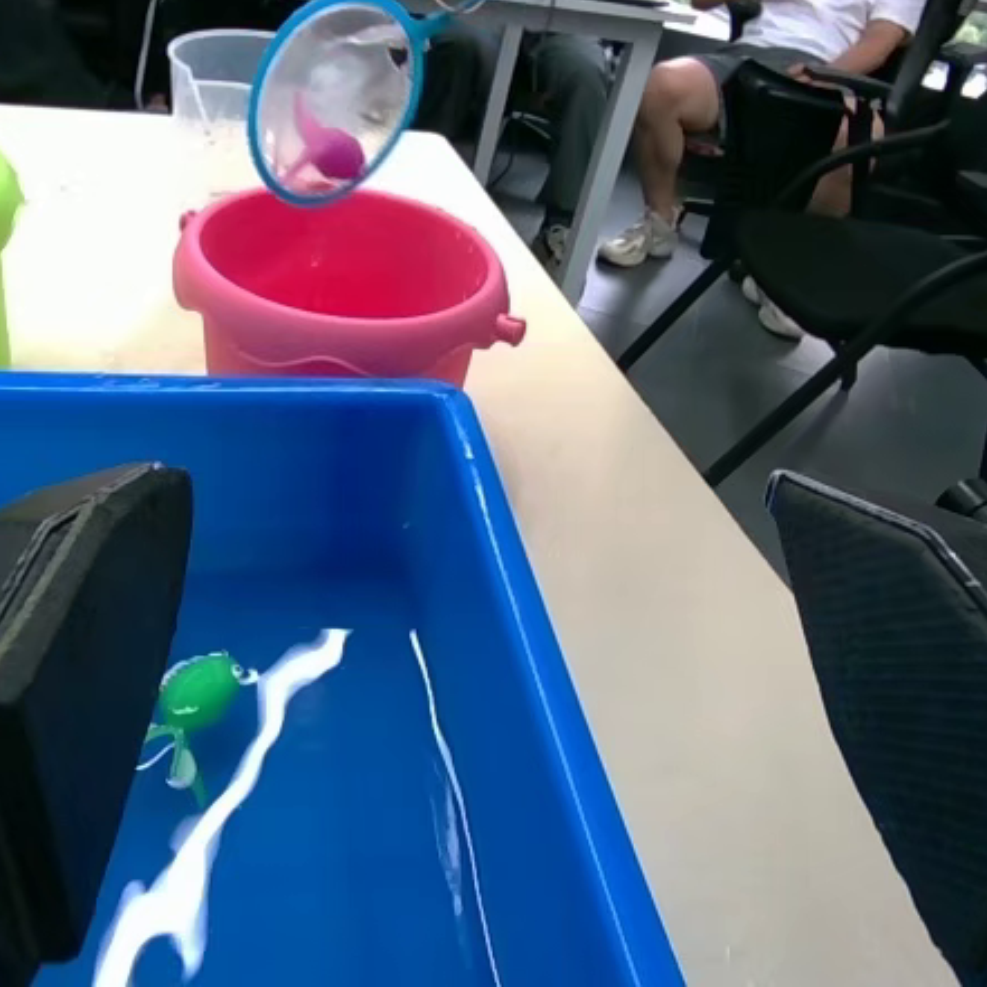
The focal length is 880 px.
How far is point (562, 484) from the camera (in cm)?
36.5
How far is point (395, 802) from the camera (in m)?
0.216
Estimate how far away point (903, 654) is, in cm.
7.4
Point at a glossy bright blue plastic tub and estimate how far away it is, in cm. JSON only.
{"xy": [352, 511], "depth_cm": 26.3}
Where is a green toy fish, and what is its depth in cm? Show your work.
Pixel: (198, 685)
Endpoints: (168, 781), (218, 652)
Span in pixels = √((218 - 168)² + (781 - 652)²) = 138 px
True span ≈ 3.2 cm
Distance from the camera = focal length · true span / span in pixels = 880 · 3.2 / 138 = 20.4 cm
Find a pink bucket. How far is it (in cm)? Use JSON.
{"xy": [372, 283], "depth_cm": 35.7}
